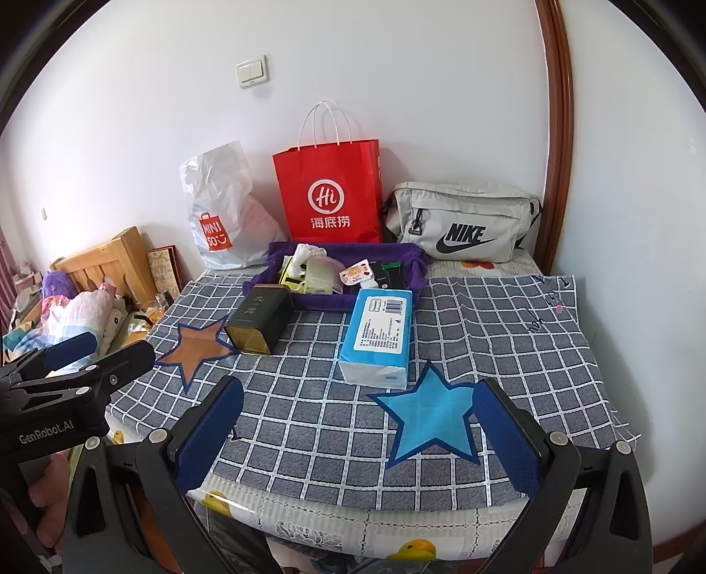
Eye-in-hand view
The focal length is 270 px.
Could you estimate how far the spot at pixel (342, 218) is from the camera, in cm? ~61.9 cm
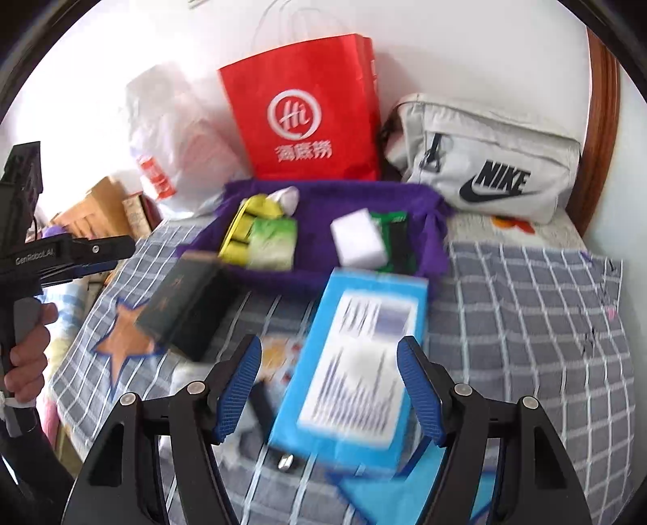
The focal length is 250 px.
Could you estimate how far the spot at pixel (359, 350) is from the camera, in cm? ~17.4 cm
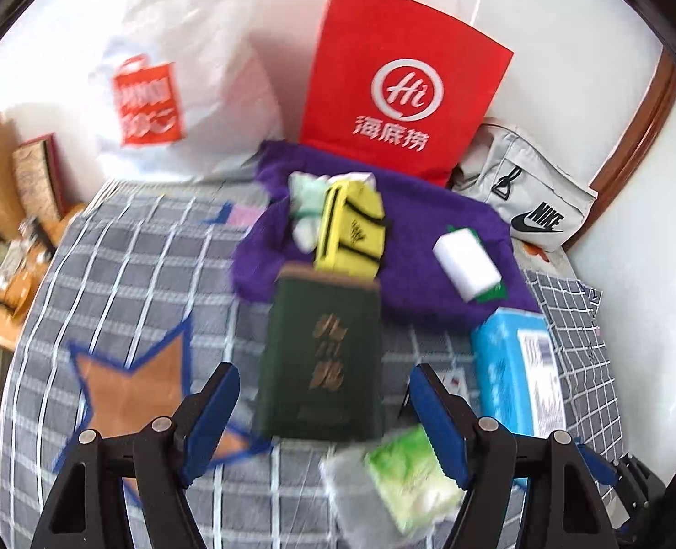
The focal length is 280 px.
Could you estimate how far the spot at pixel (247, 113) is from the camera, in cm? ~25.3 cm
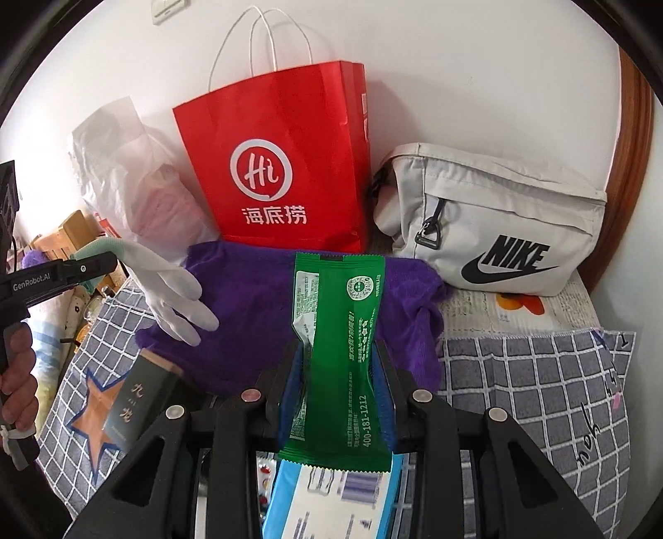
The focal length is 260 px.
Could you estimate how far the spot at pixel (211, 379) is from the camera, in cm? ~23.0 cm
